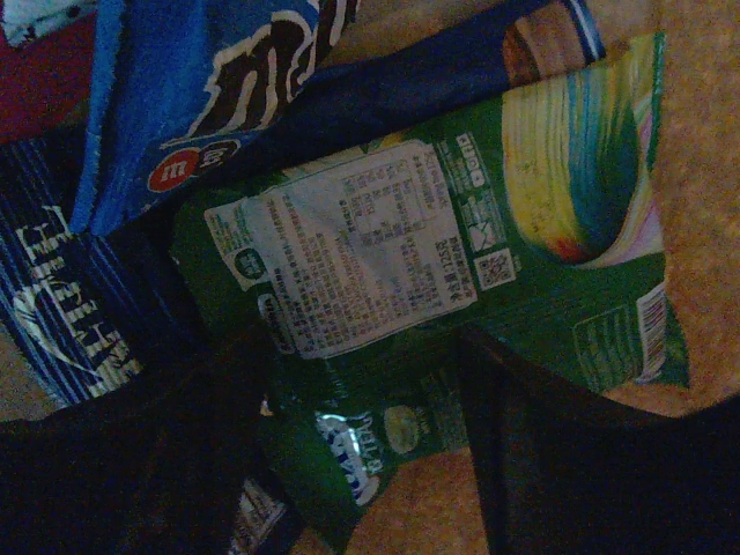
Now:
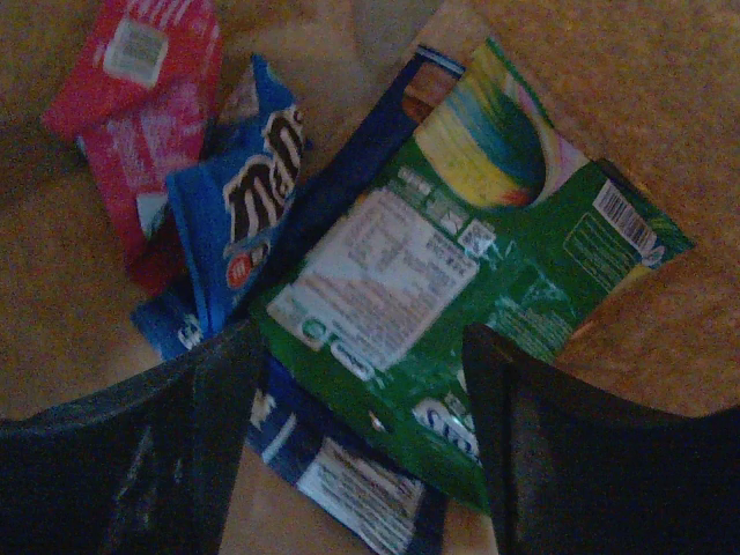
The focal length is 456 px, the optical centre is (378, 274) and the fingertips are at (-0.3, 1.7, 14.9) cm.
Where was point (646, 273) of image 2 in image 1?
[629, 385]
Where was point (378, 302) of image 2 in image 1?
[343, 277]
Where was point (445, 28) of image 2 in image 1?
out of view
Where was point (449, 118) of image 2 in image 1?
[558, 106]
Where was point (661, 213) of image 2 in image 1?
[682, 337]
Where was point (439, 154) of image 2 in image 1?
[520, 145]
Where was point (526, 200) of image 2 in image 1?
[575, 258]
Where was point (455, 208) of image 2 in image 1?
[496, 223]
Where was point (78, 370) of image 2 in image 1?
out of view
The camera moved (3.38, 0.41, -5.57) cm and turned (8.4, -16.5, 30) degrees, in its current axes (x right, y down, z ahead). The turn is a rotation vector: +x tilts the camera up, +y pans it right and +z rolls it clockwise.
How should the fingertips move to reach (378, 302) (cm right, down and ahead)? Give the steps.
Same point in image 1: (343, 277)
Lens distortion: small
With the camera's turn undone = (343, 277) rotated by (-8.4, 16.5, -30) degrees = (495, 326)
Parallax in x = 495 - 378 = 117 px
Pixels from centre = 495 - 378 = 117 px
Depth = (focal length * move right - pixels from centre * move ahead) / parallax = (456 * 3.38 - 117 * (-5.57)) / 117 = (1541.28 - (-651.69)) / 117 = 2192.97 / 117 = 18.7 cm
Right of the camera = (x - centre x) * depth / focal length = (378 - 378) * 18.7 / 456 = 0.0 cm
Down from the camera = (y - centre y) * depth / focal length = (302 - 274) * 18.7 / 456 = 1.1 cm
From the fingertips = (right, down, depth) - fingertips = (0.0, 1.1, 18.7) - (-0.3, 1.7, 14.9) = (0.3, -0.6, 3.8) cm
Would the fingertips close on that exact spot? no
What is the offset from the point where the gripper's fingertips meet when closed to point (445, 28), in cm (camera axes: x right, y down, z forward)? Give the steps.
Same point in image 1: out of view, so can't triangulate
Depth by eye ≈ 20.0 cm
Right of the camera = (x - centre x) * depth / focal length = (445 - 378) * 20.0 / 456 = 2.9 cm
Down from the camera = (y - centre y) * depth / focal length = (28 - 274) * 20.0 / 456 = -10.8 cm
From the fingertips = (right, down, depth) - fingertips = (2.9, -10.8, 20.0) - (-0.3, 1.7, 14.9) = (3.2, -12.5, 5.1) cm
Would the fingertips close on that exact spot? no
